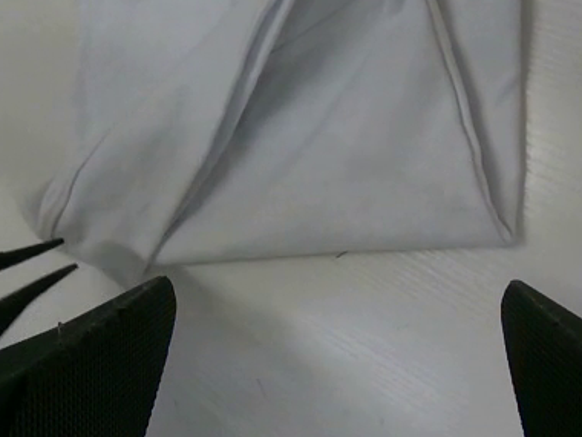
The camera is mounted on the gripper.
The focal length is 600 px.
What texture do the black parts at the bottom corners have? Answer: A fine ribbed or grid-like texture.
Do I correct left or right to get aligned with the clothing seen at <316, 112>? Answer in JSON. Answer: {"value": "left"}
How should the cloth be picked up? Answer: Pinch a raised fold or an edge gently and lift slowly so it doesn't bunch up.
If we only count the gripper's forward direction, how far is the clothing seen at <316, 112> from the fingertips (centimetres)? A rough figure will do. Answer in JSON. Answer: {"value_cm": 18}
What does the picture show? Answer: A light grey piece of fabric with folds and seams lies on a pale surface, with dark gripper parts visible at the lower edges.
